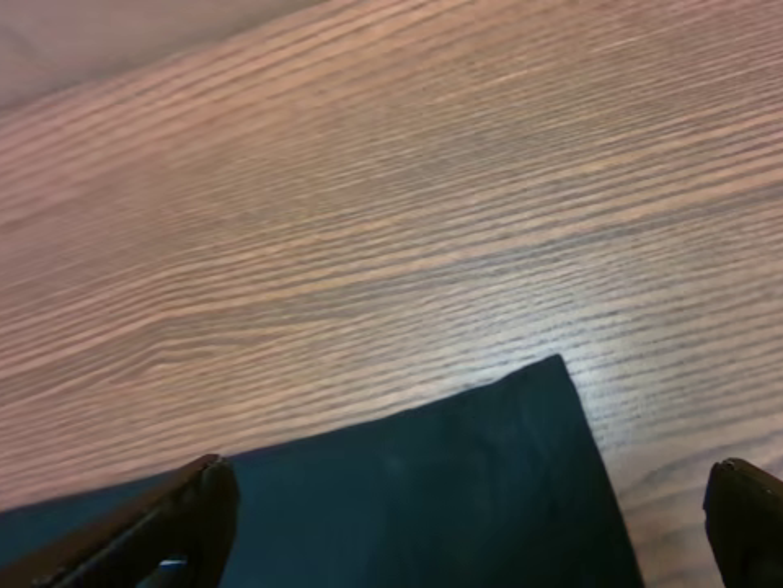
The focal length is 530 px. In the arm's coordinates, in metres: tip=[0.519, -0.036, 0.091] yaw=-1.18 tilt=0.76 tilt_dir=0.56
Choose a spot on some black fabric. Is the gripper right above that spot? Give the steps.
Black fabric: at (447, 495)
Where the gripper would land: (513, 476)
Error right in the image: about -0.024 m
Error up in the image: about -0.008 m
Image right, in the arm's axes = (cos(yaw), sin(yaw)) = (cos(-1.18), sin(-1.18)) = (0.381, -0.925)
Image up, in the arm's axes = (-sin(yaw), cos(yaw)) = (0.925, 0.381)
Move = error right * image right + error up * image up = -0.024 * (0.381, -0.925) + (-0.008) * (0.925, 0.381) = (-0.017, 0.019) m
Goal = tip + move = (0.519, -0.036) + (-0.017, 0.019) = (0.502, -0.017) m
Distance to move = sqrt((-0.017)^2 + 0.019^2) = 0.025 m
Lined up (within 0.02 m)? 0.025 >= 0.02, so no
